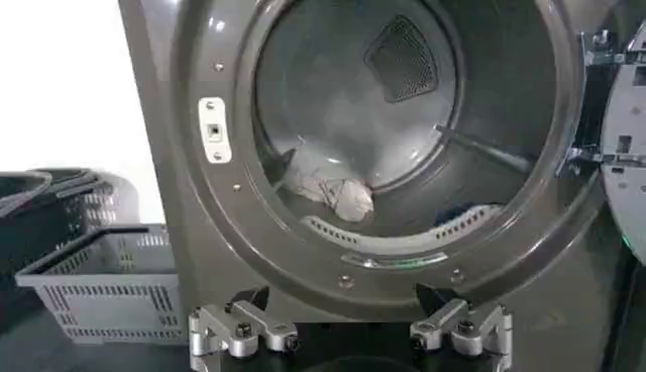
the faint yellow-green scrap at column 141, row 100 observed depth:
faint yellow-green scrap not found
can see the dryer:
yes
pixel of the clothes:
column 328, row 190
